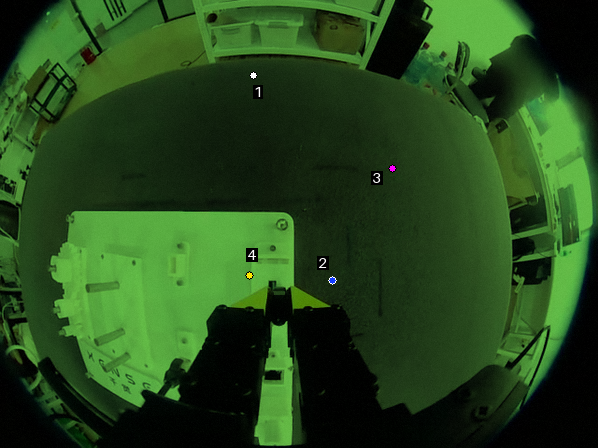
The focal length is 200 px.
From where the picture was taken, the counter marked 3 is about 7.3 in away.
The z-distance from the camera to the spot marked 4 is 5.7 in.
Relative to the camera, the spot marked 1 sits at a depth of 7.8 in.
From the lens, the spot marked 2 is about 6.3 in away.
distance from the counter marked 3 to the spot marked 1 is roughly 7.9 in
